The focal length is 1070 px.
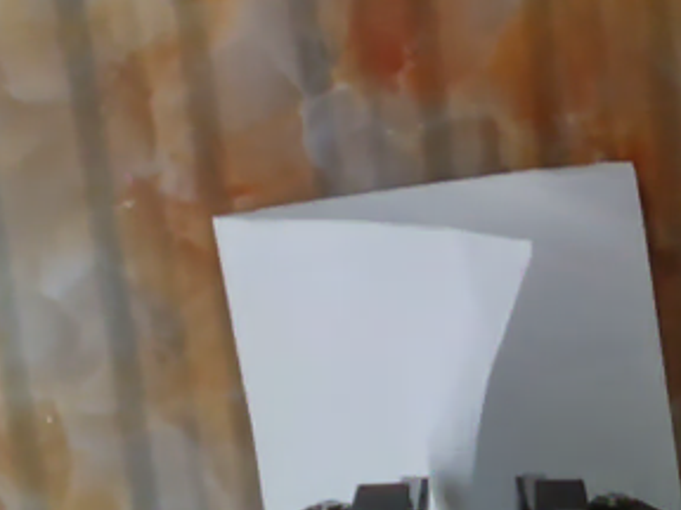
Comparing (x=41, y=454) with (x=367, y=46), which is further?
(x=41, y=454)

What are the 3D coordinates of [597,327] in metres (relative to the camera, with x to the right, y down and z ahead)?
(0.089, 0.025, 0.365)

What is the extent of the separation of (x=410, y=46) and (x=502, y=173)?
5.4 centimetres

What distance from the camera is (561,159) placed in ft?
1.19

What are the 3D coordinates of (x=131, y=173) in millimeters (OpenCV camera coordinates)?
(-72, -29, 387)

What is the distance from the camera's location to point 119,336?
0.40m

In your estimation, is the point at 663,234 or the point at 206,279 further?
the point at 206,279

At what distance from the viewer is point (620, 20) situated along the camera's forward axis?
13.89 inches

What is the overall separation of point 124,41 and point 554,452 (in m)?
0.21

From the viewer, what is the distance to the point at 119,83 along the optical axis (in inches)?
15.10

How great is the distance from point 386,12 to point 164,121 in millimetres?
86

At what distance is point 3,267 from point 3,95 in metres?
0.06

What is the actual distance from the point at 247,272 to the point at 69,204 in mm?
67

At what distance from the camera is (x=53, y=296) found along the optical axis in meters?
0.40

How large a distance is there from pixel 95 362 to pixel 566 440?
0.555 feet

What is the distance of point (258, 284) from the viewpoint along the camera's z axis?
0.38m

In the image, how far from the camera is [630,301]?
36.2 cm

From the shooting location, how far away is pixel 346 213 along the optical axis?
1.231 ft

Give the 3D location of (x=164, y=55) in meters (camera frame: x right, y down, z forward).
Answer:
(-0.060, -0.069, 0.380)

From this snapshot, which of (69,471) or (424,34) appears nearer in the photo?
(424,34)

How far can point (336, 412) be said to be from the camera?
38.5 cm
